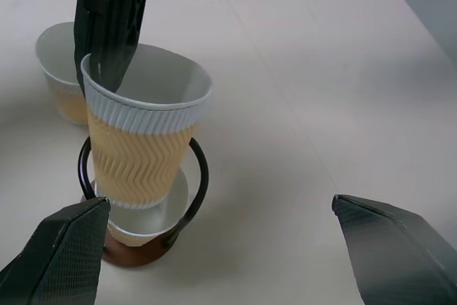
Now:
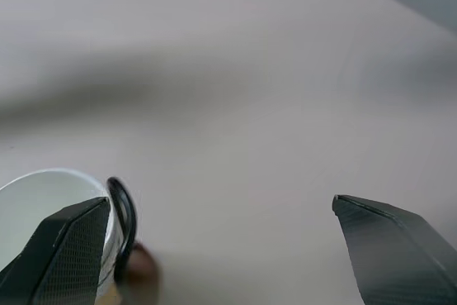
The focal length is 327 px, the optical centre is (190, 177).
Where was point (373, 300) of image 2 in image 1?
on the gripper
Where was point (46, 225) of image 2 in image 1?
on the gripper
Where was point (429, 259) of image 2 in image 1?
on the gripper
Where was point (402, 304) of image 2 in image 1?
on the gripper
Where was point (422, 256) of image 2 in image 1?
on the gripper
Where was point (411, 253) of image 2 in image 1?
on the gripper
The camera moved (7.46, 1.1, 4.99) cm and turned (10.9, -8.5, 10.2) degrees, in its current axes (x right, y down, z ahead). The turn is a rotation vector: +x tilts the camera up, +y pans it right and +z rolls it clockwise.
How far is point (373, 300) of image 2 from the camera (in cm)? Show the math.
Match in image 1: it moves with the camera, so can't triangulate
Depth ≈ 8.0 cm
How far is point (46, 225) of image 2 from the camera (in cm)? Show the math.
Match in image 1: it moves with the camera, so can't triangulate
Depth ≈ 7.5 cm
